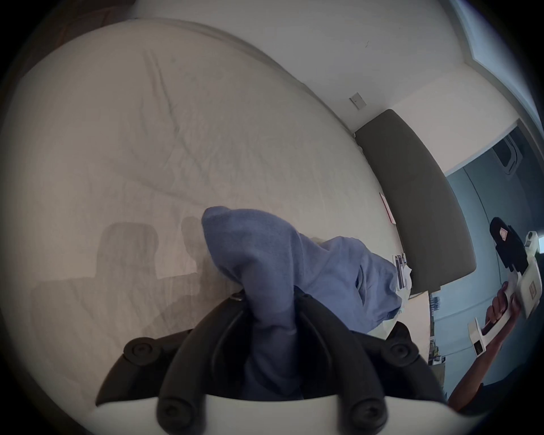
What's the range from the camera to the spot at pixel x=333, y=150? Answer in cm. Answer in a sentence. Along the camera's viewing axis, the spot at pixel x=333, y=150 is 50.1 centimeters out.
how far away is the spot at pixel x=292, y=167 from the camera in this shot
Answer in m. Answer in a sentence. The camera is separated from the spot at pixel x=292, y=167 by 0.267 meters.
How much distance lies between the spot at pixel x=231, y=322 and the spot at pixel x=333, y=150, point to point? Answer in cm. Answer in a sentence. Measured in 3D, the distance from the spot at pixel x=231, y=322 to the spot at pixel x=333, y=150 is 56.9 centimeters.
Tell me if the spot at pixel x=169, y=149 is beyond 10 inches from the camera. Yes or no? no
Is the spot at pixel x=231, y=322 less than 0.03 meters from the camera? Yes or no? no
